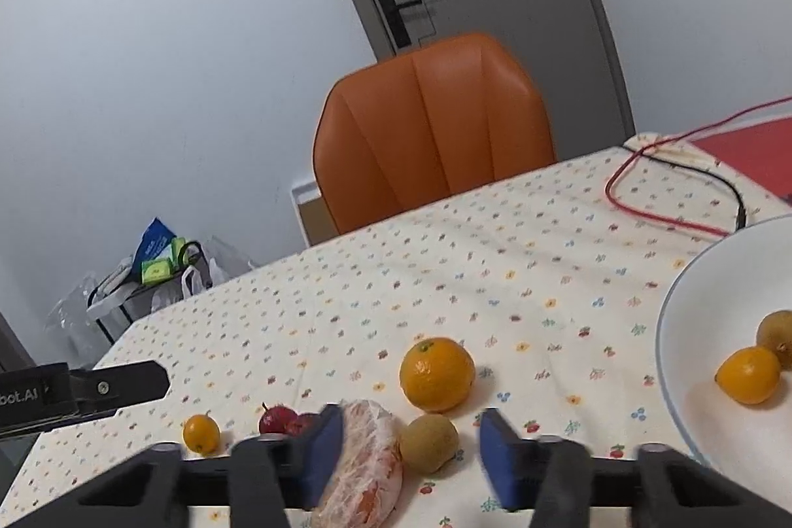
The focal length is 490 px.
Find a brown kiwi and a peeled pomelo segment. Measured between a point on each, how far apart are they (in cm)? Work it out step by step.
Brown kiwi: at (428, 441), depth ≈ 21.8 cm
Peeled pomelo segment: at (361, 476), depth ≈ 21.1 cm
Offset across the image ≈ 3.4 cm
Depth offset = 21.8 - 21.1 = 0.7 cm
Straight-line distance = sqrt(offset across the image^2 + depth offset^2) = sqrt(3.4^2 + 0.7^2) = 3.5 cm
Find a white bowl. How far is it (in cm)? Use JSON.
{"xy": [698, 288], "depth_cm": 20.8}
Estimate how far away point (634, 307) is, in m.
0.263
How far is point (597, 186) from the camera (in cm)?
42.6
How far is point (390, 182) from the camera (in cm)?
101.3
